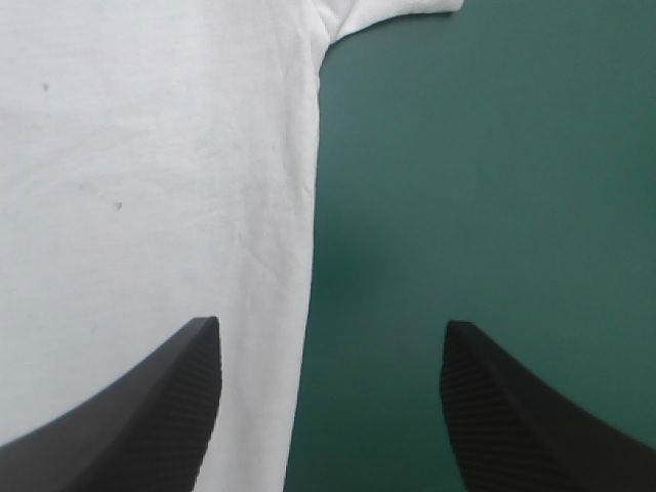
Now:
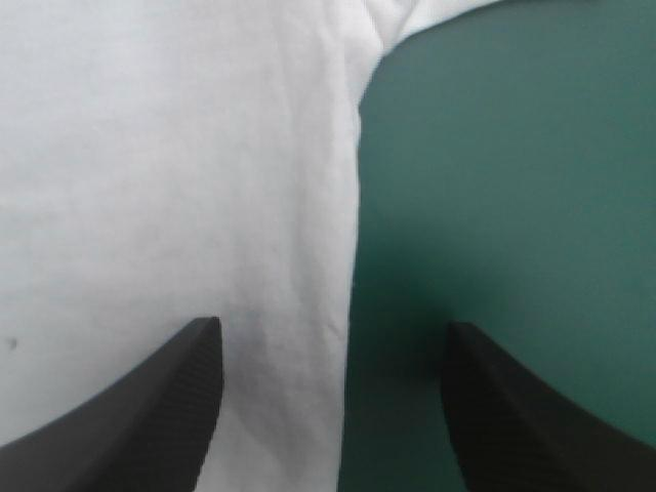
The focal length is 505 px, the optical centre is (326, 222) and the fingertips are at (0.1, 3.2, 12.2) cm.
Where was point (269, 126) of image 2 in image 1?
[269, 80]
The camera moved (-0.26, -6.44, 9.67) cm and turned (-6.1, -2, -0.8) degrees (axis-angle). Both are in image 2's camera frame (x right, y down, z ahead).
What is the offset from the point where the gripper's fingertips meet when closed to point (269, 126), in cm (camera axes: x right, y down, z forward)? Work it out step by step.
Match in image 1: (269, 80)
Lens distortion: small
Without the rotation = (269, 80) rotated by (6.1, 2, 0.8) degrees = (287, 20)
Parallax in y = 20 - 126 = -106 px
Pixels from centre = 20 - 222 = -202 px
Depth = (focal length · move down - pixels from centre · move ahead) / parallax = (505 · (-6.44) - (-202) · 9.67) / (-106) = (-3252.2 - (-1953.34)) / (-106) = -1298.86 / (-106) = 12.3 cm
Right of the camera = (x - centre x) · depth / focal length = (269 - 326) · 12.3 / 505 = -1.4 cm
Down from the camera = (y - centre y) · depth / focal length = (126 - 222) · 12.3 / 505 = -2.3 cm
Offset = (right, down, depth) - fingertips = (-1.4, -2.3, 12.3) - (0.1, 3.2, 12.2) = (-1.5, -5.5, 0.1) cm
Is that point where the fingertips would close? no
